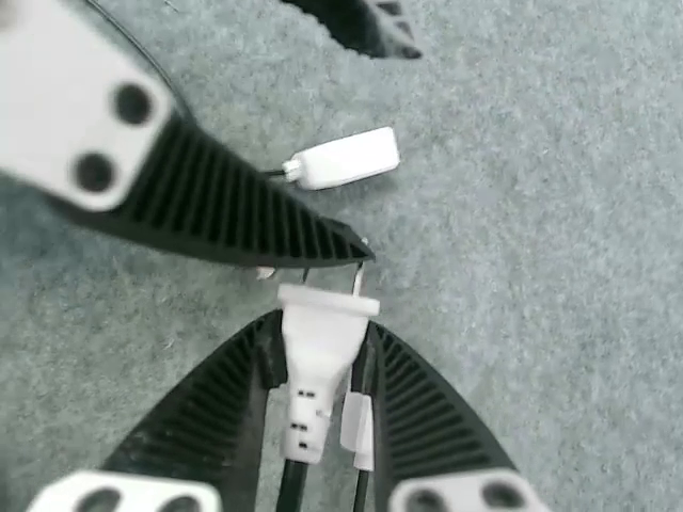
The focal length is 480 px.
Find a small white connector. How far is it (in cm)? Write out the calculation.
Location: (323, 322)
Endpoints: (302, 461), (330, 291)
Span in pixels = √((330 - 302)² + (461 - 291)²) = 172 px
True span ≈ 4.5 cm
Depth = focal length · true span / span in pixels = 480 · 4.5 / 172 = 12.6 cm
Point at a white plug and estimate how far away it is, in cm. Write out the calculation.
Location: (364, 155)
Endpoints: (286, 176), (396, 147)
Span in pixels = √((396 - 286)² + (176 - 147)²) = 114 px
True span ≈ 5.8 cm
Depth = focal length · true span / span in pixels = 480 · 5.8 / 114 = 24.4 cm
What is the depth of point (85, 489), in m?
0.068
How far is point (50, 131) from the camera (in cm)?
6.3
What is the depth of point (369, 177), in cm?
26.9
